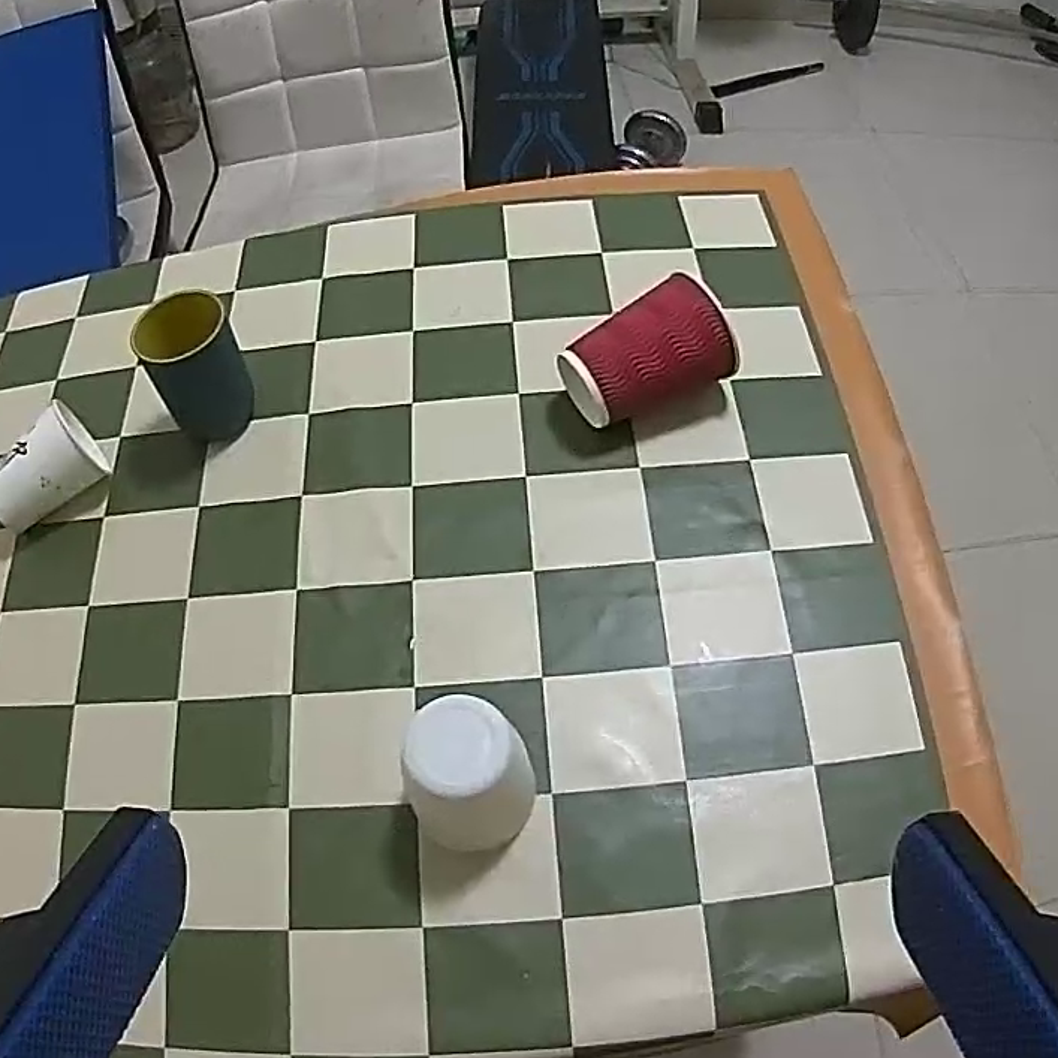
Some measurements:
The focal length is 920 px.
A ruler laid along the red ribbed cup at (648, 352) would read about 5.2 inches.
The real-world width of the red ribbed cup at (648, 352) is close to 3.1 inches.
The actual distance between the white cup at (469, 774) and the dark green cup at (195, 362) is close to 14.6 inches.
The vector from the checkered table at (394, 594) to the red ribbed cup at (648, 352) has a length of 10.0 inches.
